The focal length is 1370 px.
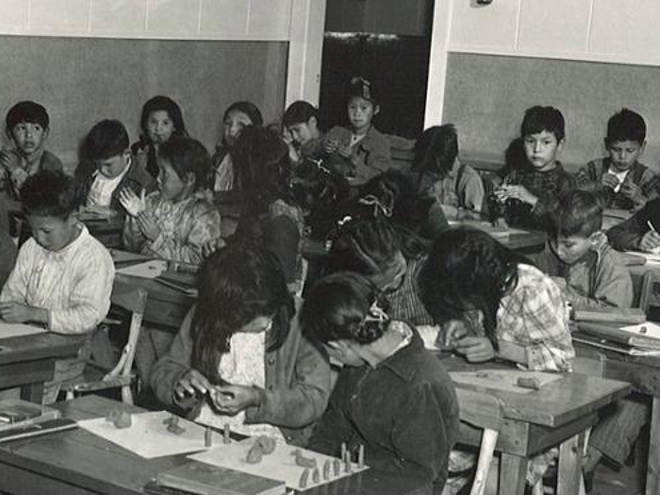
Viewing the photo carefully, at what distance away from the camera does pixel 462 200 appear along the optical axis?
7.86m

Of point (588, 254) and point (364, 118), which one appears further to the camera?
point (364, 118)

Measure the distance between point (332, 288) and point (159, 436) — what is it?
566 mm

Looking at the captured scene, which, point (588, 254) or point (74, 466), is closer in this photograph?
point (74, 466)

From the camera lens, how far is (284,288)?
12.1 feet

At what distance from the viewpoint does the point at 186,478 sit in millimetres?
2847

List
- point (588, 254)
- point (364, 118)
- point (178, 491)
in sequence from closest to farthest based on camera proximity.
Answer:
point (178, 491), point (588, 254), point (364, 118)

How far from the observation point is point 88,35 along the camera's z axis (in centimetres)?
839

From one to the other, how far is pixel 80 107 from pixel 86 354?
371cm

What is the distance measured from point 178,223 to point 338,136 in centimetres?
276

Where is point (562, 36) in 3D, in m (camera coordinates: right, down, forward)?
(1.42, -1.29, 8.58)

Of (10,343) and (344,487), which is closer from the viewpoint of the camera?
(344,487)

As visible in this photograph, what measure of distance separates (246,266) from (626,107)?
521cm

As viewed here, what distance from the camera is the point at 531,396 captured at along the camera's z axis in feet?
12.5

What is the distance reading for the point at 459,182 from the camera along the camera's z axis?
311 inches

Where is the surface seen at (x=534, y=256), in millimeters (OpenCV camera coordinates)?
(1031, 49, 7059)

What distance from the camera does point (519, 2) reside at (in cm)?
874

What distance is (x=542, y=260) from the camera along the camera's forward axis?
6356 millimetres

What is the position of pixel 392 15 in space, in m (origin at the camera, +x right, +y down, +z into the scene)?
(0.43, -1.62, 9.68)

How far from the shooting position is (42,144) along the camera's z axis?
24.1ft

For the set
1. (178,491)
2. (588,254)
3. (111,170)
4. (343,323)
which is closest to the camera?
(178,491)

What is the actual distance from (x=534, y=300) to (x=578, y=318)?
1.94 ft

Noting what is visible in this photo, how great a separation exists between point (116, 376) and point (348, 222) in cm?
95
